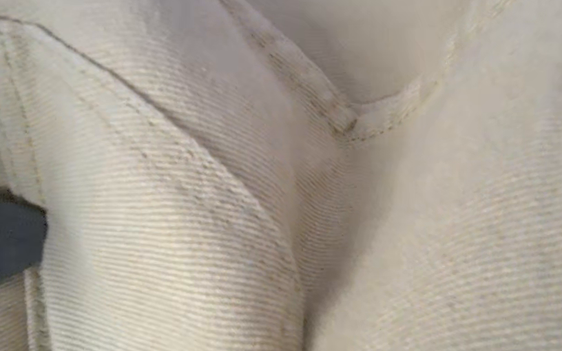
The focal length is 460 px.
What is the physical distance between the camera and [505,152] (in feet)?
0.307

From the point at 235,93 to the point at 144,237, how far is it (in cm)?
4.1

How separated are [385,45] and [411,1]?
1.6cm

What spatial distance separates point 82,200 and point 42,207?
0.021 metres

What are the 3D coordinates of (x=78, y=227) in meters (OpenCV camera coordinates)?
(-0.049, 0.013, 0.122)

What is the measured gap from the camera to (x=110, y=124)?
0.118 meters

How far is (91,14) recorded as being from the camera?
0.127m

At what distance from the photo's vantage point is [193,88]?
12.0 centimetres

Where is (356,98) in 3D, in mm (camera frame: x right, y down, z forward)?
(29, -25, 172)

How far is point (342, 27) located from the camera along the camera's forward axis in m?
0.185

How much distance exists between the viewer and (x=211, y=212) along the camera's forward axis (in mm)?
108

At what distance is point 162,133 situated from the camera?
11.4 cm

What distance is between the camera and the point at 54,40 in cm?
12.7

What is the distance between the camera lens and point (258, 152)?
119mm

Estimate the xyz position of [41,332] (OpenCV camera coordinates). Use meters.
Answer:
(-0.070, 0.044, 0.143)
